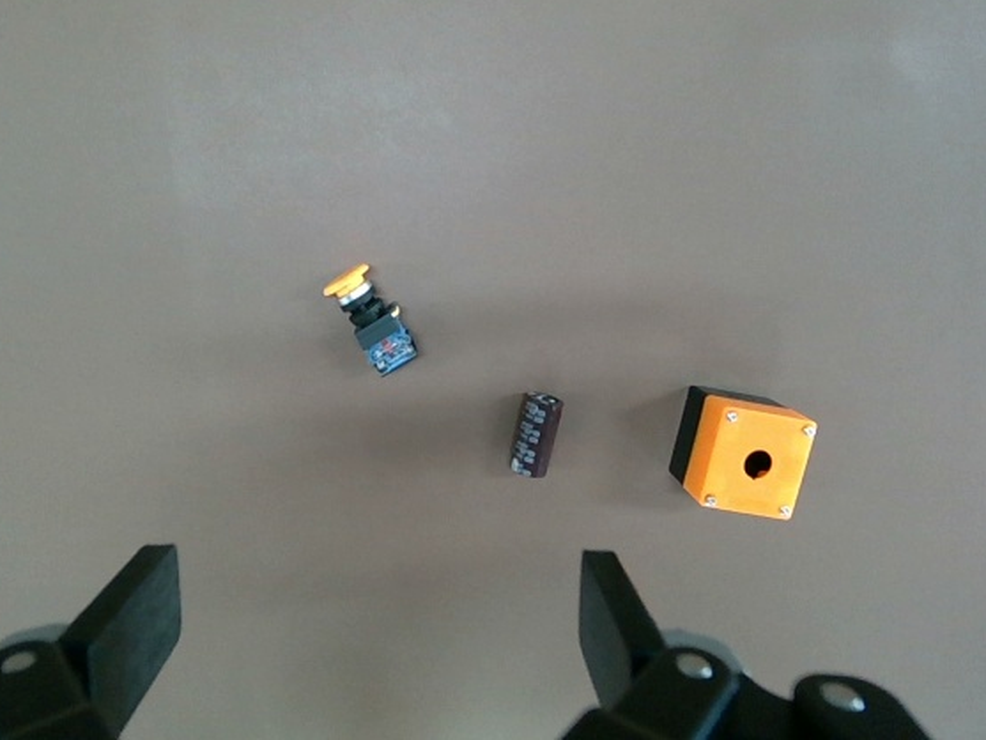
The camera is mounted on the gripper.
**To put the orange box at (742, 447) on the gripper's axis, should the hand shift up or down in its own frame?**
down

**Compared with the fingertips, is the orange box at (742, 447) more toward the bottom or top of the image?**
top

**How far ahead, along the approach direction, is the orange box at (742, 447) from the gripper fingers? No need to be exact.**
~322 mm

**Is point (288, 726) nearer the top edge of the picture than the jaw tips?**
no

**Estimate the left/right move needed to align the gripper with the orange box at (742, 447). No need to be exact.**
240 mm right

